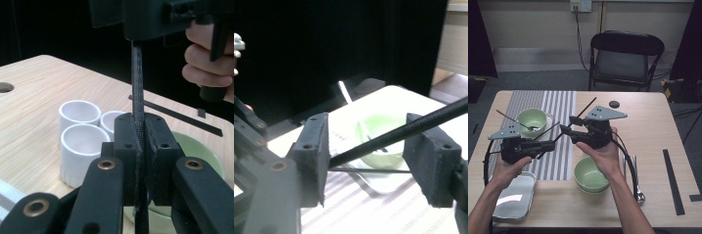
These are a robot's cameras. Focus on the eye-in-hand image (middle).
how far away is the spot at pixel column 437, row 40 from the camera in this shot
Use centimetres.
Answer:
124.8 centimetres
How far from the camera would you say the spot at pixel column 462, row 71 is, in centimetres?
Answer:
158.3 centimetres
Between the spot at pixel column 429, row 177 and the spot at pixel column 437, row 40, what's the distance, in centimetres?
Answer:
135.0 centimetres
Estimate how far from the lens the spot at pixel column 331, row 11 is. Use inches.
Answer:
46.2 inches
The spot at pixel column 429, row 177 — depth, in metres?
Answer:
0.078 metres
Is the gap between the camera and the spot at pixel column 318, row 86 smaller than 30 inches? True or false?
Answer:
False
